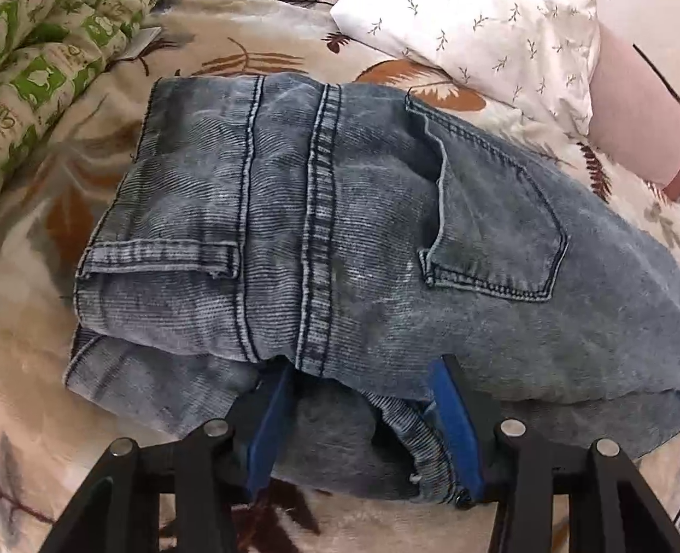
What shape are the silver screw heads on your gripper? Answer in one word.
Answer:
Round
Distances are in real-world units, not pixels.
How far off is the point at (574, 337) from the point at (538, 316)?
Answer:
Straight-line distance, the point at (538, 316) to the point at (574, 337): 3.4 centimetres.
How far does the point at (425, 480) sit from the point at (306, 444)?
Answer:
In the real scene, the point at (306, 444) and the point at (425, 480) are separated by 4.6 centimetres, point to point.
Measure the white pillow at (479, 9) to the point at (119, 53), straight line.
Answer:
Between the white pillow at (479, 9) and the point at (119, 53), the distance is 37.8 centimetres.
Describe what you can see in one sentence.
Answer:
A folded grey denim garment lies on a beige blanket with a brown leaf pattern, with patterned fabric and pillows behind it and my black and blue gripper fingers in front.
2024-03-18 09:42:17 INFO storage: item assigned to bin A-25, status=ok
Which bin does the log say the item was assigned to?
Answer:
Bin A-25
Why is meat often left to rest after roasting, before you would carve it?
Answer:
So it keeps more of its juices
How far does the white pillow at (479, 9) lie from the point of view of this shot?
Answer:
The distance from the camera to the white pillow at (479, 9) is 26.5 centimetres.
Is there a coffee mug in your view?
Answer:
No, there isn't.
